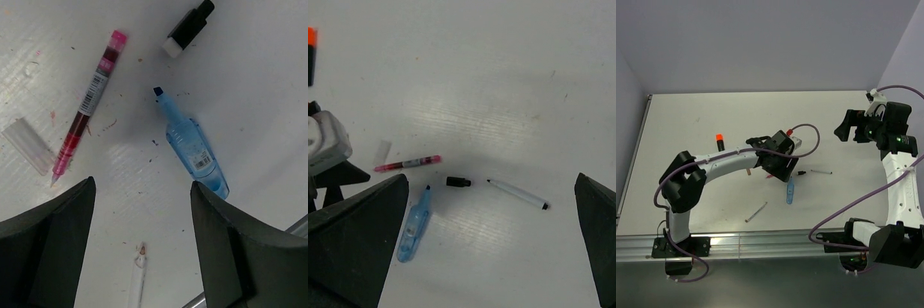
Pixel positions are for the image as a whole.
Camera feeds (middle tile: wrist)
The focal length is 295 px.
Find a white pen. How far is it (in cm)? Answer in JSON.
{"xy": [518, 193], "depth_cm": 38.8}
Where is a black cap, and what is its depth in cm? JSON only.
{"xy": [457, 181], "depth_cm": 40.9}
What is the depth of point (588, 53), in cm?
37.9
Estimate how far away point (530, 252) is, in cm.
37.9
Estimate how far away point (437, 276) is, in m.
0.415
